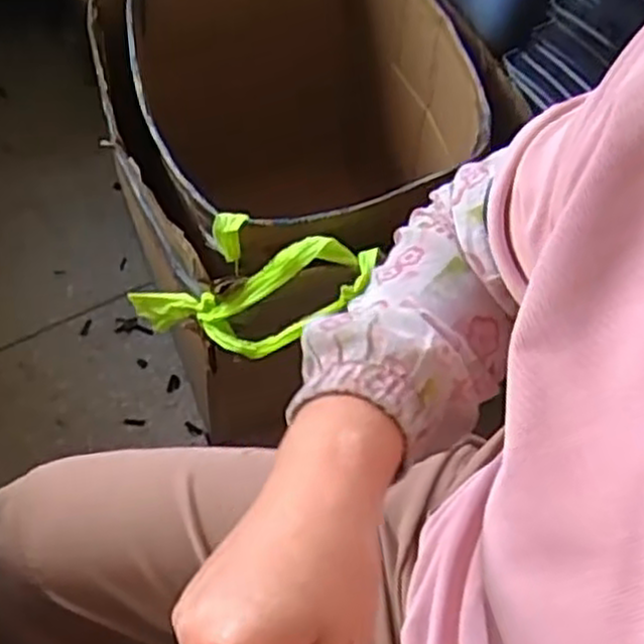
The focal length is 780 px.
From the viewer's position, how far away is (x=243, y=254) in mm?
897

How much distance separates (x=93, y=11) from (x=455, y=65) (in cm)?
50.0

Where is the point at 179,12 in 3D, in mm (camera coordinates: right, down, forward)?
(-194, -423, 1043)

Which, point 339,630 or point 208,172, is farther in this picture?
point 208,172

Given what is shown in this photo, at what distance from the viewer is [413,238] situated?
424 millimetres

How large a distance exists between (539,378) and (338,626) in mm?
116

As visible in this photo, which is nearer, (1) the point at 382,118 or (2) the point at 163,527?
(2) the point at 163,527

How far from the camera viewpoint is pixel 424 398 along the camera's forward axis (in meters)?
0.358

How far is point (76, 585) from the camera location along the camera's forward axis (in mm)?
559

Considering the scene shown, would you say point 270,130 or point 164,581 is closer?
point 164,581

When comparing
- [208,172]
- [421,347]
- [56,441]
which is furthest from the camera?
[208,172]

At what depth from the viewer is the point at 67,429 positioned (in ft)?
4.124

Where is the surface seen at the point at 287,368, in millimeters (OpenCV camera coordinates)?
(-48, 63, 1082)

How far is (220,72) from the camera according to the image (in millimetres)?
1195

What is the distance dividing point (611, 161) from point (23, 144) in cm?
141.3

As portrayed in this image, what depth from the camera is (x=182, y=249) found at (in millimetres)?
869

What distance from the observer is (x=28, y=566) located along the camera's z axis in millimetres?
566

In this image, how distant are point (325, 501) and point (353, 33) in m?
1.147

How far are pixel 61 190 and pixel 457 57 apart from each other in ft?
2.569

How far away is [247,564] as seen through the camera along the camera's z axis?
0.301 m

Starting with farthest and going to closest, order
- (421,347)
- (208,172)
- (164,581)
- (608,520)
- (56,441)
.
(208,172) → (56,441) → (164,581) → (421,347) → (608,520)

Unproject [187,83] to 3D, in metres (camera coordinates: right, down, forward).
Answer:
(-0.205, -0.366, 1.175)

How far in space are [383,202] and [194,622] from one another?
65.7cm
